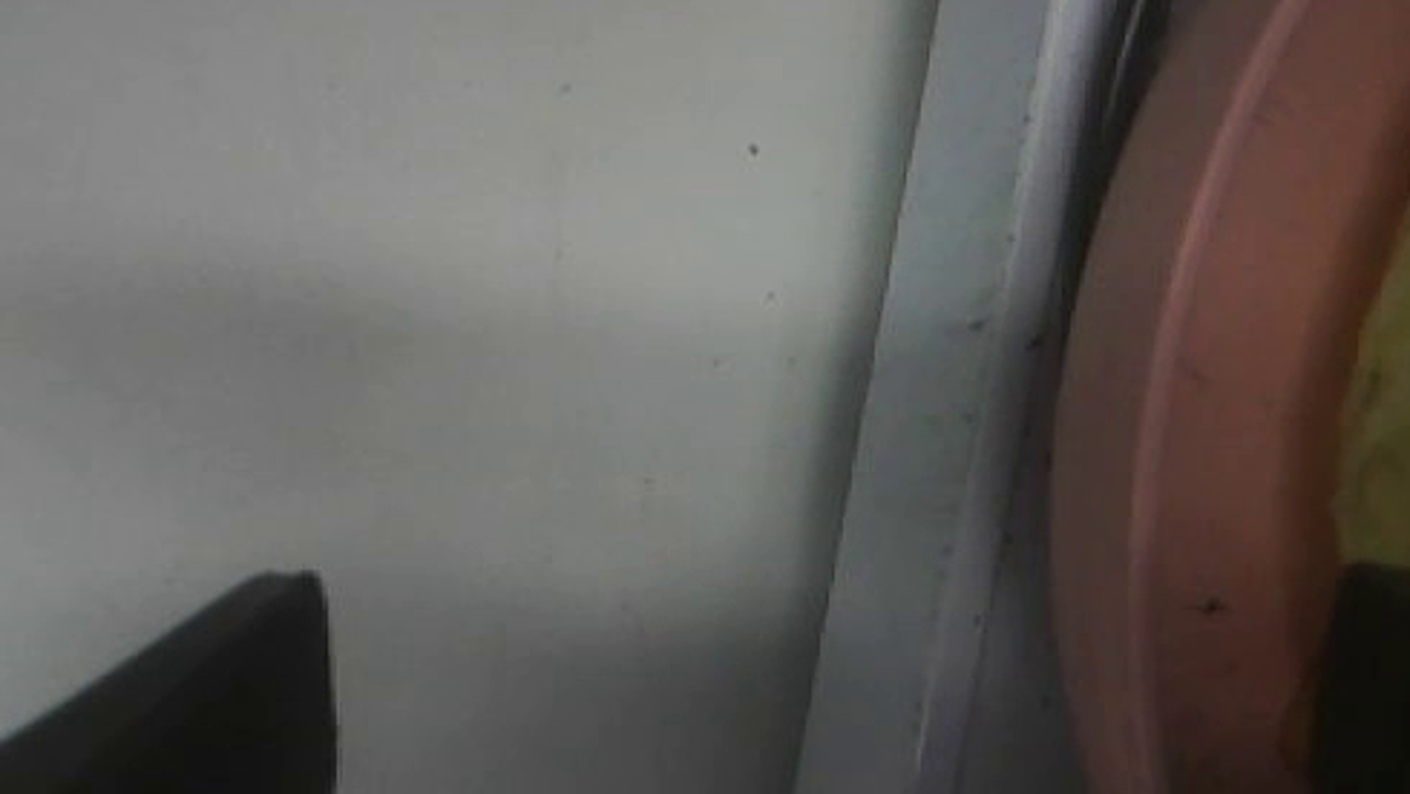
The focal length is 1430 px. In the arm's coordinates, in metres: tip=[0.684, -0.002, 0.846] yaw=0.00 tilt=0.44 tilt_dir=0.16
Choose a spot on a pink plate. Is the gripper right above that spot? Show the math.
Pink plate: pixel (1204, 533)
Spot straight below the gripper: (527, 340)
Gap right in the picture ≈ 0.073 m
Gap up in the picture ≈ -0.018 m
Picture right, in the arm's axes = (cos(yaw), sin(yaw)) = (cos(0.00), sin(0.00)) = (1.000, 0.000)
Picture up, in the arm's axes = (-sin(yaw), cos(yaw)) = (0.000, 1.000)
Move = gap right × picture right + gap up × picture up = 0.073 × (1.000, 0.000) + (-0.018) × (0.000, 1.000) = (0.073, -0.018) m
Target = tip + move = (0.684, -0.002) + (0.073, -0.018) = (0.757, -0.020) m
Length of the move = √(0.073² + (-0.018)²) = 0.075 m
Lined up (within 0.02 m)? 0.075 ≥ 0.02, so no
